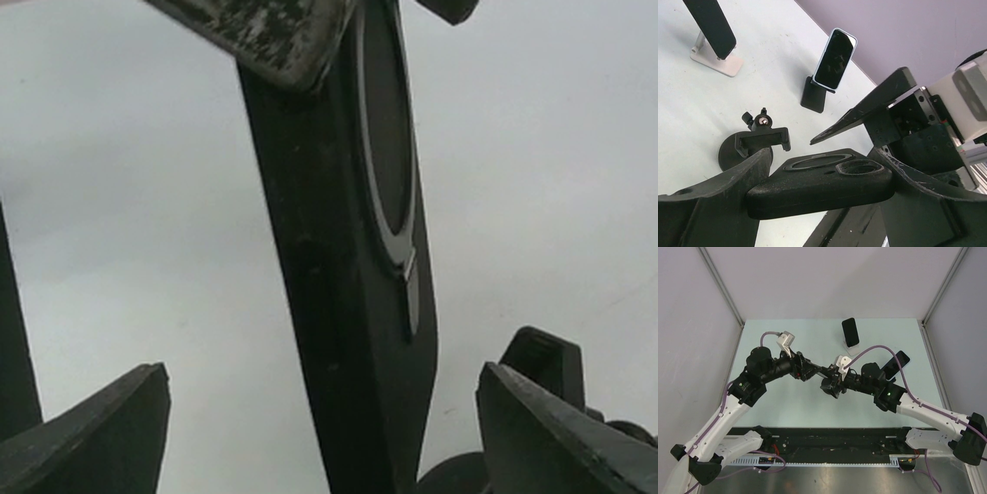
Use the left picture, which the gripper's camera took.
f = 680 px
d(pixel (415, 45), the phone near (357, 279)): 55.1 centimeters
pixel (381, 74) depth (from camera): 12.8 centimeters
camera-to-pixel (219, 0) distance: 7.9 centimeters
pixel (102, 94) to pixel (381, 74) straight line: 48.0 centimeters
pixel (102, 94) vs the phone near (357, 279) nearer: The phone near (357, 279)
